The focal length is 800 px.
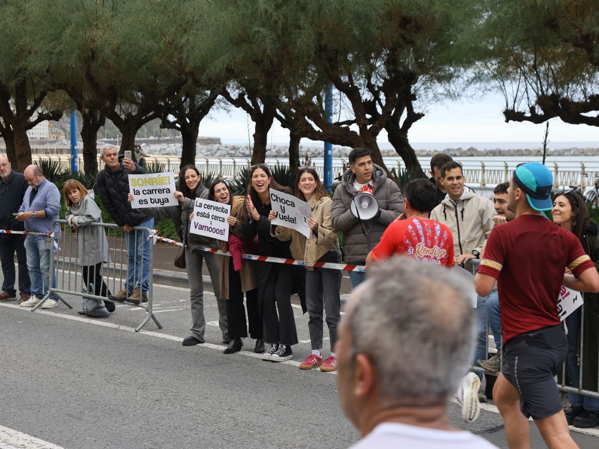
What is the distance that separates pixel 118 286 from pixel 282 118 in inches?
488

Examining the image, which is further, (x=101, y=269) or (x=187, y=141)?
(x=187, y=141)

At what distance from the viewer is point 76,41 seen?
19.7 meters

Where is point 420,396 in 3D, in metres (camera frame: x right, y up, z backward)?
(0.26, -0.37, -1.72)

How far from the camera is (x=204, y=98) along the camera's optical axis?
26.6 meters

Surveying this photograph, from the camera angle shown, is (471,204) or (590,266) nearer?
(590,266)

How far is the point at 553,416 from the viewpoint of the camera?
13.2 feet

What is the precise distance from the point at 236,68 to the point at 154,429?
12.9 m

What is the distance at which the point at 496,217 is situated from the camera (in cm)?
655

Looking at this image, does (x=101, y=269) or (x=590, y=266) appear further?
(x=101, y=269)

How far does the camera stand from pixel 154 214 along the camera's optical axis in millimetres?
9118

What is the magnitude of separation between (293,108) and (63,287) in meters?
7.66

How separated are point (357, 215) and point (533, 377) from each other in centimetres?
295

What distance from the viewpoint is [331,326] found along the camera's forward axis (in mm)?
7367

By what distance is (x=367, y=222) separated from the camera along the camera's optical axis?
6.96 metres

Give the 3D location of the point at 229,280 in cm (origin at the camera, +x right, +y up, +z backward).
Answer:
(-70, -55, -798)

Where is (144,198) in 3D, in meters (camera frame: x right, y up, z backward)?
(-1.73, 0.29, -8.96)

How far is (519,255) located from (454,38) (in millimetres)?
12577

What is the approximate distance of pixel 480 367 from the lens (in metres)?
6.22

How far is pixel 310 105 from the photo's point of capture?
55.7 ft

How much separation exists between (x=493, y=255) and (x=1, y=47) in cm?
1969

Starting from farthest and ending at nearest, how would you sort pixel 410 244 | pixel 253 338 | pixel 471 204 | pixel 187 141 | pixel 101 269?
pixel 187 141, pixel 101 269, pixel 253 338, pixel 471 204, pixel 410 244

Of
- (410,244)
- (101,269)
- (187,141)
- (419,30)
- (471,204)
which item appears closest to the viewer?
(410,244)
